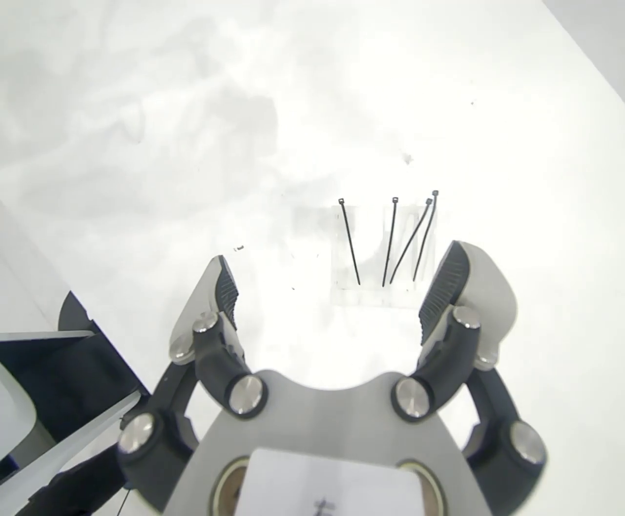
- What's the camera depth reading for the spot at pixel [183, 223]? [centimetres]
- 24.9 cm
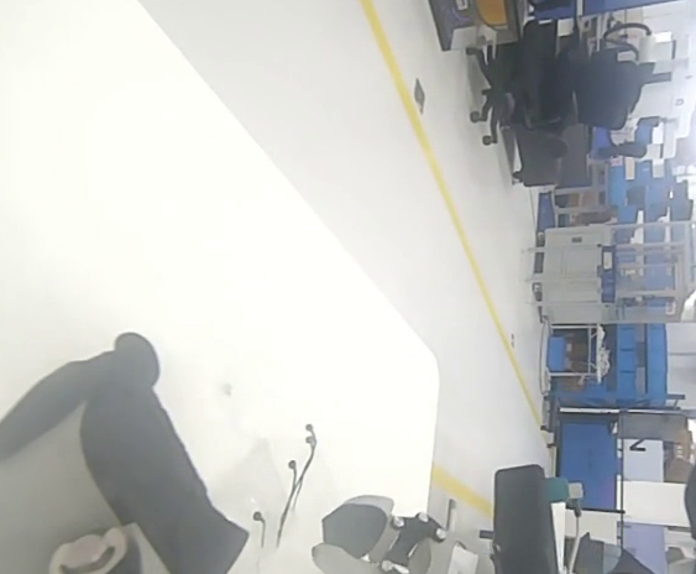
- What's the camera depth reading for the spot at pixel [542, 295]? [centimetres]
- 574.7 cm
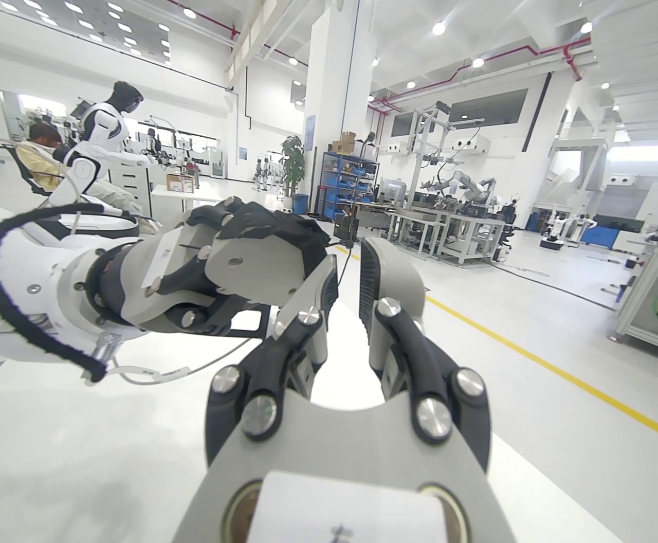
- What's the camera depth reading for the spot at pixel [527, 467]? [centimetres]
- 32.4 cm
